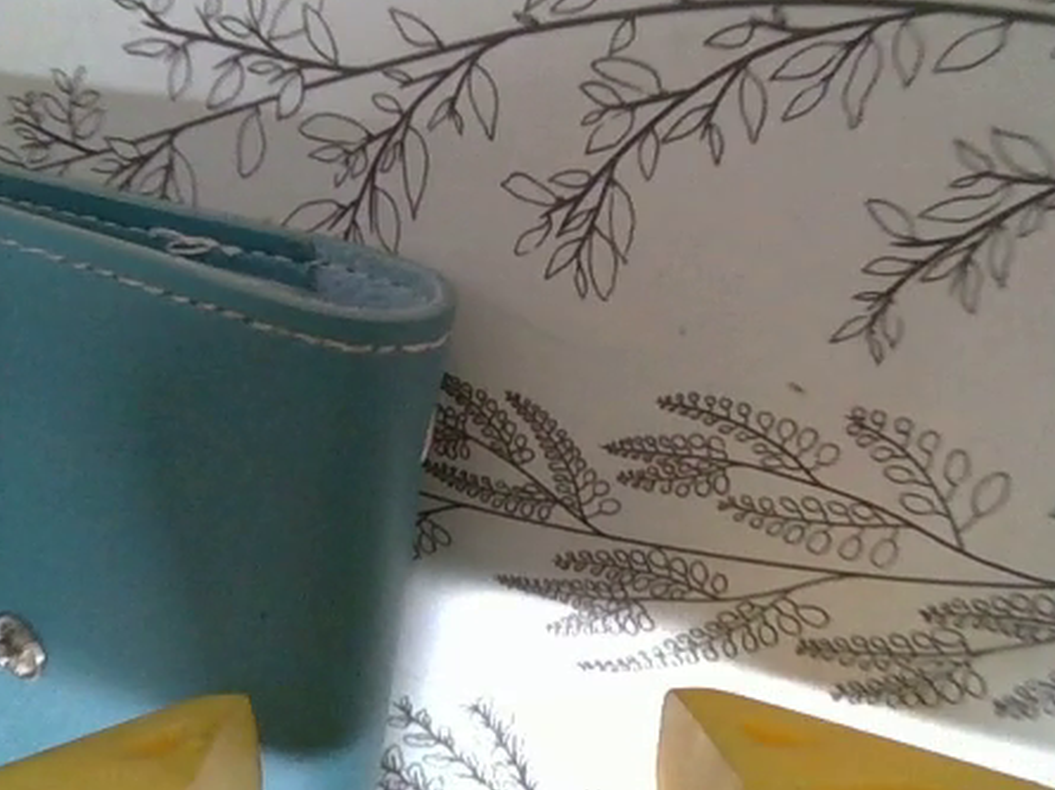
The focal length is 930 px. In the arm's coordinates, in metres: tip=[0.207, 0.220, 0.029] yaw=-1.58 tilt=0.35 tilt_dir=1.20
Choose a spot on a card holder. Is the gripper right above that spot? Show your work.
Card holder: pixel (133, 501)
Spot straight below the gripper: (510, 628)
Error right in the picture ≈ -0.035 m
Error up in the picture ≈ 0.021 m
Picture right, in the arm's axes = (cos(yaw), sin(yaw)) = (cos(-1.58), sin(-1.58)) = (-0.009, -1.000)
Picture up, in the arm's axes = (-sin(yaw), cos(yaw)) = (1.000, -0.009)
Move = error right × picture right + error up × picture up = -0.035 × (-0.009, -1.000) + 0.021 × (1.000, -0.009) = (0.021, 0.035) m
New position = tip + move = (0.207, 0.220) + (0.021, 0.035) = (0.228, 0.255) m
Length of the move = √(0.021² + 0.035²) = 0.041 m
Lined up (within 0.02 m)? 0.041 ≥ 0.02, so no
